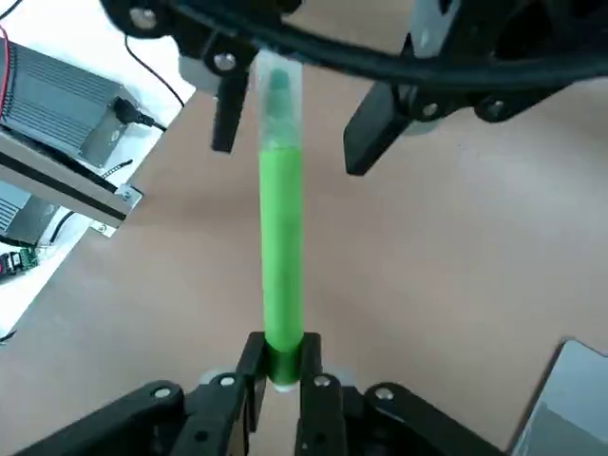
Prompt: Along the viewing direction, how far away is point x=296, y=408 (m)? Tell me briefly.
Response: The picture puts point x=296, y=408 at a depth of 0.447 m.

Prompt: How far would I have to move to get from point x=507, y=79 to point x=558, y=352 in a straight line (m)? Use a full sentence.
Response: The vector from point x=507, y=79 to point x=558, y=352 has a length of 0.465 m.

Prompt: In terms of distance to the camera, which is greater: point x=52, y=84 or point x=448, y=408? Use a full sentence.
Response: Comparing point x=448, y=408 and point x=52, y=84, the more distant object is point x=52, y=84.

